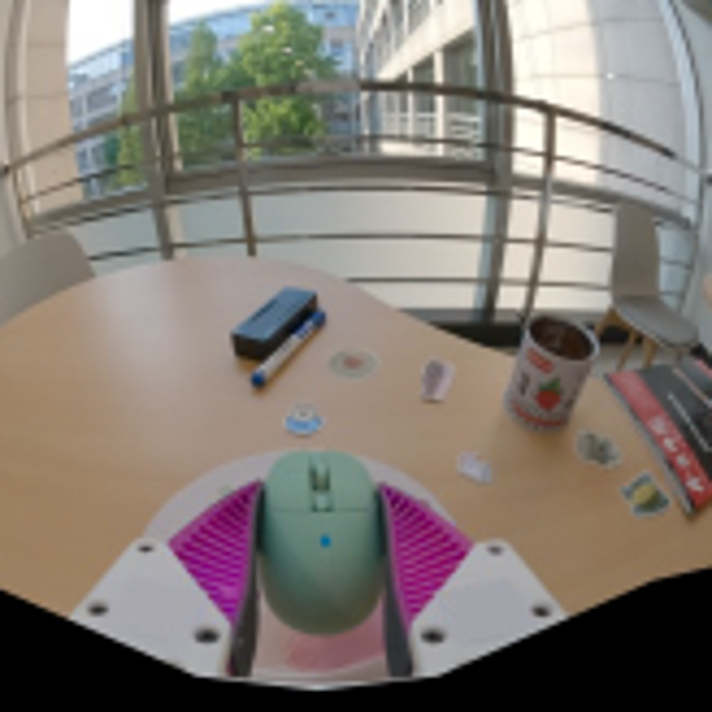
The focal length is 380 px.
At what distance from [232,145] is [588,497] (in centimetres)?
163.0

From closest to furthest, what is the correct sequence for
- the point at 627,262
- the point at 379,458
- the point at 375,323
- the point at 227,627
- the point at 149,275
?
the point at 227,627
the point at 379,458
the point at 375,323
the point at 149,275
the point at 627,262

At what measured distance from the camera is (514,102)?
3.888ft

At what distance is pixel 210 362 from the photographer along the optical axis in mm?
412

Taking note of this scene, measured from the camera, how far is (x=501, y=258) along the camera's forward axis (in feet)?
5.42

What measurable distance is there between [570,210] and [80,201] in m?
2.42

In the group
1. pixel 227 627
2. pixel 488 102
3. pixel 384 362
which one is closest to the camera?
pixel 227 627

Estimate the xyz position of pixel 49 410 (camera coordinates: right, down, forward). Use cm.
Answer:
(-35.1, 6.7, 33.0)

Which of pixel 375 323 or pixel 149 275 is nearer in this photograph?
pixel 375 323

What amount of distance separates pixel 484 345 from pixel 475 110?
1114 mm

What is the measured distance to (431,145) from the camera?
4.629ft

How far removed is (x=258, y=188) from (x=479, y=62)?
1116 millimetres

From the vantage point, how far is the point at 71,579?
7.20 inches

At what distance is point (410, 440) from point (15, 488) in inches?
15.34

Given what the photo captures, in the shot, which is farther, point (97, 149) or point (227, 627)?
point (97, 149)

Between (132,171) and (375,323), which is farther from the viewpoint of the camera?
(132,171)

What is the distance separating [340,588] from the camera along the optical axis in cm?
11.4

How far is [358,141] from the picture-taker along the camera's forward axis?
4.535 feet

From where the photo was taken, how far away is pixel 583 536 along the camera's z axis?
0.755 ft

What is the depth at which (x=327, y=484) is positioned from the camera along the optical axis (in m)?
0.14

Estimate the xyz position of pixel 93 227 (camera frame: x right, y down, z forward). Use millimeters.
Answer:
(-1320, -653, 1510)

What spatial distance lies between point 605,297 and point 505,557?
2233mm

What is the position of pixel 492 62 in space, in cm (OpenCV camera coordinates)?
(61.9, -121.4, 115.0)
